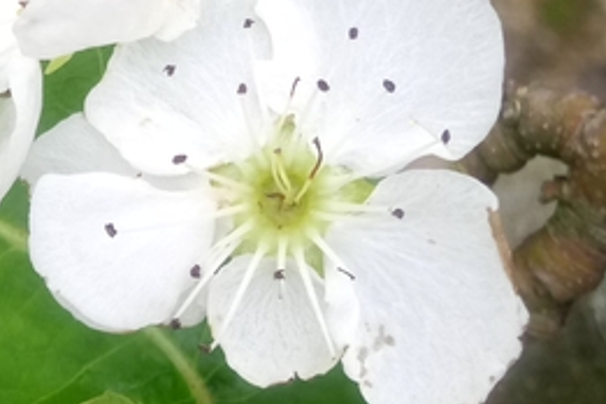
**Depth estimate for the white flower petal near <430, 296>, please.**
around 14.9 cm

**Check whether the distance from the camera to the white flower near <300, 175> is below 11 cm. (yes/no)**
no

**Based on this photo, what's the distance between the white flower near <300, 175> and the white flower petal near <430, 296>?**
around 1.5 cm

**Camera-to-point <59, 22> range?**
around 14.6 cm

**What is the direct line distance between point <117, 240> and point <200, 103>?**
around 1.3 cm

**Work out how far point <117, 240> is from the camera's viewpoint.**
around 14.9 cm

